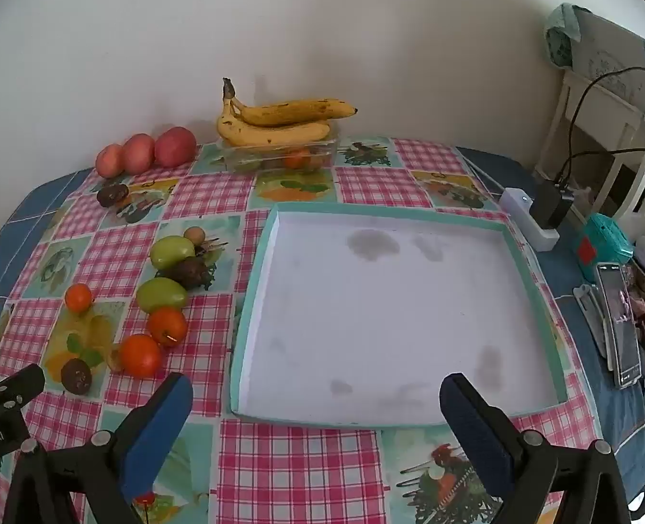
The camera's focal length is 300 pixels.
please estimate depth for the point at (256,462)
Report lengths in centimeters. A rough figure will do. About 18 cm
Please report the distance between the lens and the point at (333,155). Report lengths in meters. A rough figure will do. About 0.46 m
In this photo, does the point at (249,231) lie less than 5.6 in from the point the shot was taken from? No
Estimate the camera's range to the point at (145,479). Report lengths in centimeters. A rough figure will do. About 5 cm
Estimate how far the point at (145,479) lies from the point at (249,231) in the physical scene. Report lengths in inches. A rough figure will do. About 12 in
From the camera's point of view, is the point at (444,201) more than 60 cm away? No
